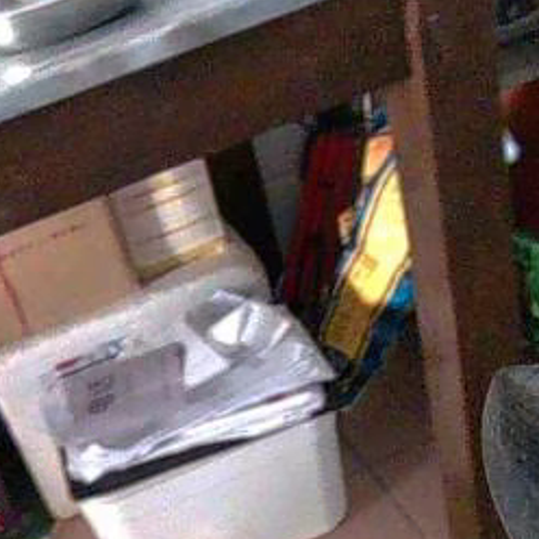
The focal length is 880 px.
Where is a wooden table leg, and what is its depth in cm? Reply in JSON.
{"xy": [444, 111], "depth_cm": 63.9}
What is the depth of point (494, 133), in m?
0.66
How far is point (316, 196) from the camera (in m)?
1.30
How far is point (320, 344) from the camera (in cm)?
118.6
